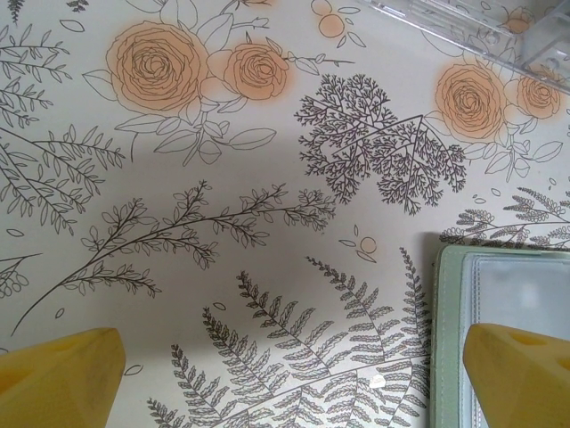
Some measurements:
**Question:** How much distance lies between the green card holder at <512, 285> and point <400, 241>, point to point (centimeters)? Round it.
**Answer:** 5 cm

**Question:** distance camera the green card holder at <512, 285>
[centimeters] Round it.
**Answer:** 15 cm

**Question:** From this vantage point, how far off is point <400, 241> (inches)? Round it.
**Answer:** 6 in

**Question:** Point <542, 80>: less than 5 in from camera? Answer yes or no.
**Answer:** No

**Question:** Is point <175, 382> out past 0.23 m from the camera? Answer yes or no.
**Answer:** No

